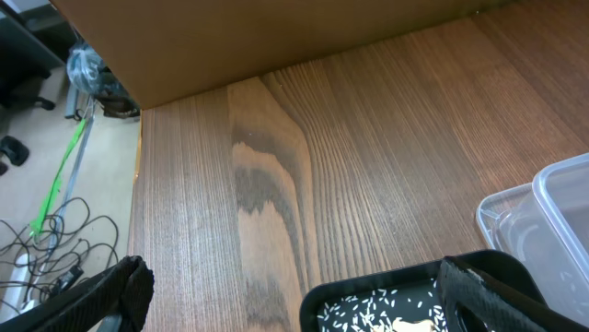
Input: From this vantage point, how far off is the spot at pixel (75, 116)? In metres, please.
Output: I'd say 1.677 m.
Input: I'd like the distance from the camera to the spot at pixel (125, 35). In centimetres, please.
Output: I'd estimate 36.8 cm.
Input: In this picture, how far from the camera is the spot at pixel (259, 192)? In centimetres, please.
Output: Roughly 36.2 cm from the viewpoint.
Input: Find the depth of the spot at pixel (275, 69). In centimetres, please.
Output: The spot at pixel (275, 69) sits about 45.4 cm away.
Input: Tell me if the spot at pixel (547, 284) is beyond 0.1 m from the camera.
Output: Yes.
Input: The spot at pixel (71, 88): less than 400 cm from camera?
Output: Yes.
